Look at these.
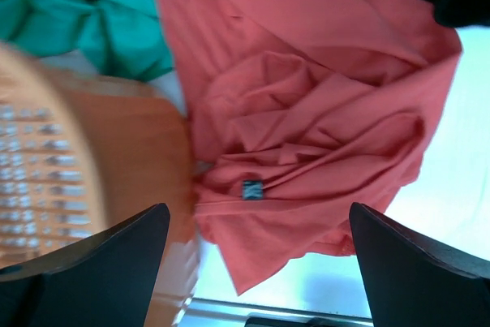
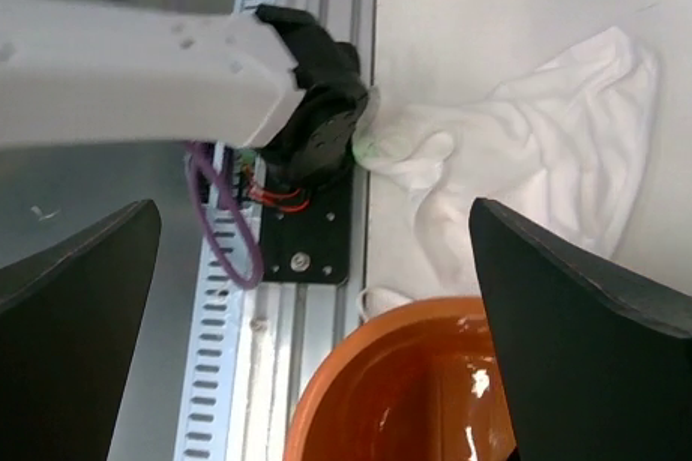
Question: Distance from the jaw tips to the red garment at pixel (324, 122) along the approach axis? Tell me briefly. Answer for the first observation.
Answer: 8.8 cm from the fingertips.

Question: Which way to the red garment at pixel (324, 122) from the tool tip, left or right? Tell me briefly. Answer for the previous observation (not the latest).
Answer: Right!

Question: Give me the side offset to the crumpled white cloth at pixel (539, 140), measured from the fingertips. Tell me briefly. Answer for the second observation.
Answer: Around 16.1 cm to the right.

